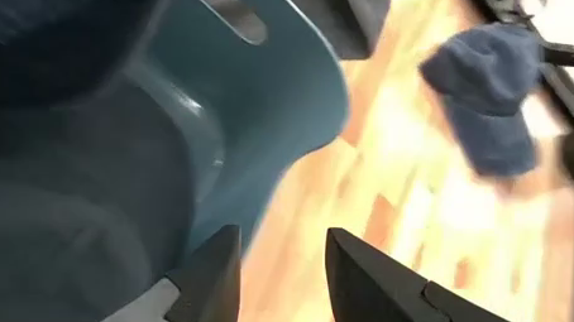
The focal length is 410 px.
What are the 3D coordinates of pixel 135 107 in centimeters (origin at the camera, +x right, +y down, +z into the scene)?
(-9.7, -3.4, 25.6)

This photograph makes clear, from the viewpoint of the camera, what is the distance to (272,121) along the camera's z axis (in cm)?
27.8

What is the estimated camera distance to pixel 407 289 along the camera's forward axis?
2.84 inches

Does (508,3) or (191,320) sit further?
(508,3)

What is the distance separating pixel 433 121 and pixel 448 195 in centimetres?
8.9

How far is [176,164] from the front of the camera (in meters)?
0.27

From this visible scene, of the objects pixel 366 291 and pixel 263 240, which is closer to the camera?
pixel 366 291

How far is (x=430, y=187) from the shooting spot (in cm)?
47.3

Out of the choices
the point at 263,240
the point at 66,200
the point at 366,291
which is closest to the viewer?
the point at 366,291

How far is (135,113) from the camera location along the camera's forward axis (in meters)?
0.26

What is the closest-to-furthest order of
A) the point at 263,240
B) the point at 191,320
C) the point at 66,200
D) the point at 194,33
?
1. the point at 191,320
2. the point at 66,200
3. the point at 194,33
4. the point at 263,240

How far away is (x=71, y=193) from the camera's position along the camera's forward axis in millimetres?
214

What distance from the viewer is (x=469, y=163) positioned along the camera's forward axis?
532mm

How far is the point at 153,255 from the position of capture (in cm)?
24.2

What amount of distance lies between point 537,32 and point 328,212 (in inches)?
22.43

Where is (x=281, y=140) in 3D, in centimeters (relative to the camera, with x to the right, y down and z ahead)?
(-0.4, -1.3, 26.9)

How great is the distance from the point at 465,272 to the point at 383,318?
1.494 ft

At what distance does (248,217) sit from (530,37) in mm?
500

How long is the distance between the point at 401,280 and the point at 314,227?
0.29 meters

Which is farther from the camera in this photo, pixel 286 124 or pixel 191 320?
pixel 286 124

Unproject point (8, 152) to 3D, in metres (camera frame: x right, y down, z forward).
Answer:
(-0.143, -0.005, 0.198)

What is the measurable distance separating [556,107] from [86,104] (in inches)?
30.40

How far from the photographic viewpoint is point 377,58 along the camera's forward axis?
46.8 cm
